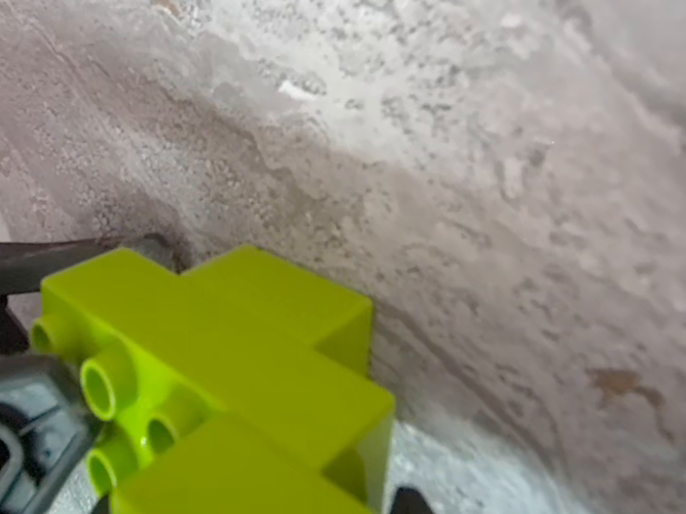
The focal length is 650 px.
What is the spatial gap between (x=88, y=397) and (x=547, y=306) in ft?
0.239

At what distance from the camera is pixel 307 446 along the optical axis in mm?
91

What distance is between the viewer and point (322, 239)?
12.6 cm

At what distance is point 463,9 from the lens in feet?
0.314

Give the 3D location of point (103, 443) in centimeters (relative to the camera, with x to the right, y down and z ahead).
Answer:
(-4.1, 2.9, 11.2)

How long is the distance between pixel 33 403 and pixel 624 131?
0.097 m

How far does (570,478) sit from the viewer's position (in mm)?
110

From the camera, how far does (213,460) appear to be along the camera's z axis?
0.279 feet

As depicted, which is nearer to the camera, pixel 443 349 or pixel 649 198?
pixel 649 198

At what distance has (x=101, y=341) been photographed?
0.107m

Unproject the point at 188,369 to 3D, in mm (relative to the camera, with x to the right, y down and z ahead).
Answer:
(-24, 15, 99)

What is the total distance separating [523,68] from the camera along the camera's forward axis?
9.4 cm

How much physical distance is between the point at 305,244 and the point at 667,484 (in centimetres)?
6.5

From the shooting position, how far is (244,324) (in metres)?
0.107

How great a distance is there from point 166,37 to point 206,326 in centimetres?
6.4

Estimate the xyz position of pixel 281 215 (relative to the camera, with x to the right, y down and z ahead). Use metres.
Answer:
(-0.013, -0.008, 0.130)

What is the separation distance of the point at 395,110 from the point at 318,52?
1.8cm

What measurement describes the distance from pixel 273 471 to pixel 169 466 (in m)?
0.013

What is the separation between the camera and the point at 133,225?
16.2 cm
